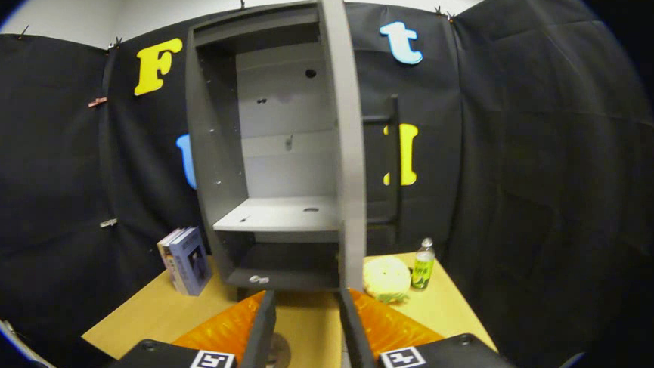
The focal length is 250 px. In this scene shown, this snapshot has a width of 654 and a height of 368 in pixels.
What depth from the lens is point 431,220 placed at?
1.15m

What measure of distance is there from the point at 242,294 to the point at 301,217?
37.8cm

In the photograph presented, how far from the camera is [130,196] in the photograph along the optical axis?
0.99 m

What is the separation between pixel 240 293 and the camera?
697mm

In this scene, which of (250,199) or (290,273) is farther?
(250,199)

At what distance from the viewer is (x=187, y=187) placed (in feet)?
3.34

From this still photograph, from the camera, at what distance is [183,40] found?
85.5 centimetres

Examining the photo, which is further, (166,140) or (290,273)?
(166,140)

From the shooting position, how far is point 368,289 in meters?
0.70

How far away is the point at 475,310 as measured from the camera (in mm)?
940

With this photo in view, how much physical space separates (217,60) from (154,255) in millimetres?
1174

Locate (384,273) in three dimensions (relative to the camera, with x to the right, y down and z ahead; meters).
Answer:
(0.185, 0.320, 0.721)

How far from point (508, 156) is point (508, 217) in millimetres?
279

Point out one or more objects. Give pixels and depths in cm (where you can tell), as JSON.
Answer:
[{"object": "wooden table", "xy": [150, 317], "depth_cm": 53.7}, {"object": "inner shelf", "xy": [279, 214], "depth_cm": 66.3}, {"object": "small green bottle", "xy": [423, 264], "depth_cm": 69.5}, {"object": "dark bar handle", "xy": [395, 156]}]

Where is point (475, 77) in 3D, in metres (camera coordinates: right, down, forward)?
(0.706, -0.569, 0.908)

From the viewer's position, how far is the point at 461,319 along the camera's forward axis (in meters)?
0.53

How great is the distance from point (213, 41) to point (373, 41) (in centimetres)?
75.6

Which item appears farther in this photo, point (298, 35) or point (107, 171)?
point (107, 171)
